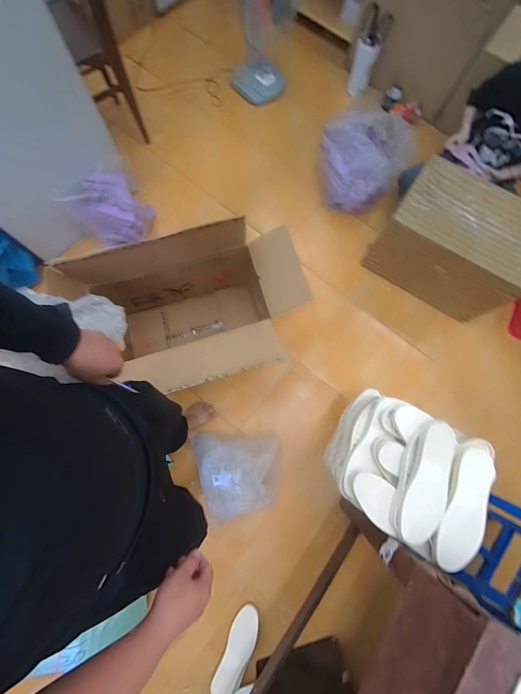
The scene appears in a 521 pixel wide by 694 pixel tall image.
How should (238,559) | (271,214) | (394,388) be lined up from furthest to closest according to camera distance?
(271,214) → (394,388) → (238,559)

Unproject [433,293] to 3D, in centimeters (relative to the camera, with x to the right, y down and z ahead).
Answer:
(76.8, -23.7, 127.7)

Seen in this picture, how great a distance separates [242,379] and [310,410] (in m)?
0.314

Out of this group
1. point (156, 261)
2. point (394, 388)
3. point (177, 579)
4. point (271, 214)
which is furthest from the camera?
point (271, 214)

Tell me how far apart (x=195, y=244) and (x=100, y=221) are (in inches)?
20.18

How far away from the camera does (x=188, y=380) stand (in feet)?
2.853

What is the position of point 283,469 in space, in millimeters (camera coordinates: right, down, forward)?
(94, 497, 1163)

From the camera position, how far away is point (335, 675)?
0.889 m

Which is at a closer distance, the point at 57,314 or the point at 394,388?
the point at 57,314

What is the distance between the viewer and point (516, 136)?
4.040 ft

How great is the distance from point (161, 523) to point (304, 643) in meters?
1.006

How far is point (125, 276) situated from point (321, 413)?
907 mm

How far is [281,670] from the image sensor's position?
3.183 ft

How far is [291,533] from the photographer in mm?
1059

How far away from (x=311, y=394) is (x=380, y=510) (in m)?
0.536

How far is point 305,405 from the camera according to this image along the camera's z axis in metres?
1.220

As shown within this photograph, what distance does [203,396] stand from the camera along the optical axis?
120.5 cm

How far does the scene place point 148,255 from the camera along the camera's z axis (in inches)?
35.57

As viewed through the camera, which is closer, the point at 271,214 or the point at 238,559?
the point at 238,559

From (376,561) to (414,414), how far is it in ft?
2.134

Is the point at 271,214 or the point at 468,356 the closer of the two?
the point at 468,356

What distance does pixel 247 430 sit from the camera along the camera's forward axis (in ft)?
3.931

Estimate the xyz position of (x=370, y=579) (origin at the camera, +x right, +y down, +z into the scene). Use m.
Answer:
(0.394, 0.833, 1.032)
